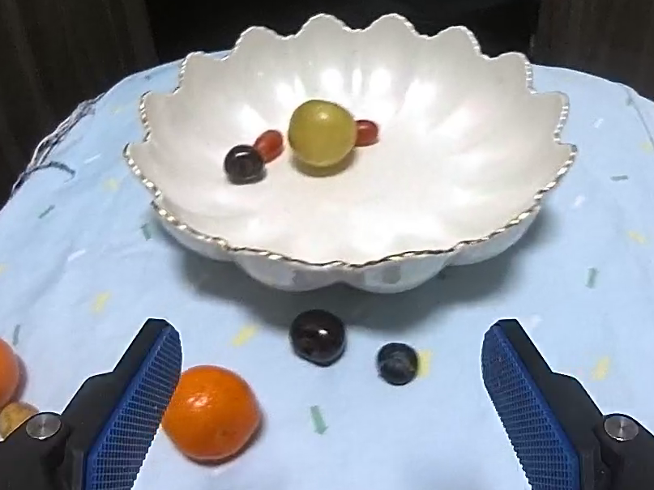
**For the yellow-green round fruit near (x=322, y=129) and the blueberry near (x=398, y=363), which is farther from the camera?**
yellow-green round fruit

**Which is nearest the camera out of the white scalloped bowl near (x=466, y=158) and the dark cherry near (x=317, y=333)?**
dark cherry

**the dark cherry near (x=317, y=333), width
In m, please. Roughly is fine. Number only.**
0.03

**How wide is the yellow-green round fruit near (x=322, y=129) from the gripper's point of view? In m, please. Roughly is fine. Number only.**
0.04

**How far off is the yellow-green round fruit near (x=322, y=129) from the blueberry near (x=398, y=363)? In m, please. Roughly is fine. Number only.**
0.16

